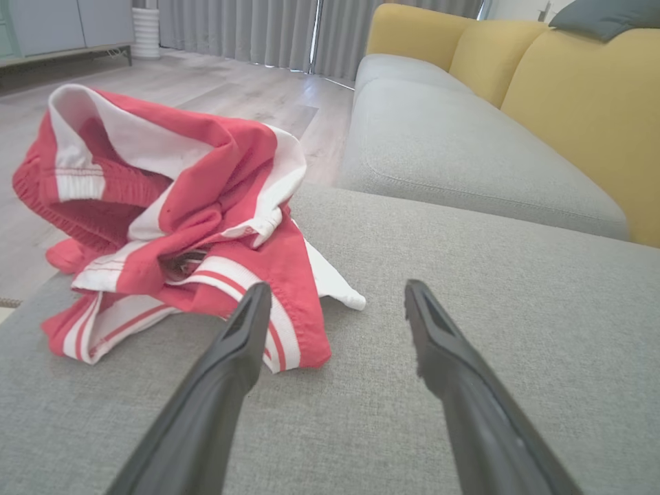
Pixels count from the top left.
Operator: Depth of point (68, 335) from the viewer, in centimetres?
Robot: ~19.4 cm
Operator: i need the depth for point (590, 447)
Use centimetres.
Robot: ~18.4 cm
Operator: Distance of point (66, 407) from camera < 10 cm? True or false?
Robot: false
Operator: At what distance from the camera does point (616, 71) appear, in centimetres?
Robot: ~81.1 cm
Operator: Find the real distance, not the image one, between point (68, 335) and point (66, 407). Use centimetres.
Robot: ~4.0 cm
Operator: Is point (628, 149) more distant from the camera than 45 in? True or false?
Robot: false
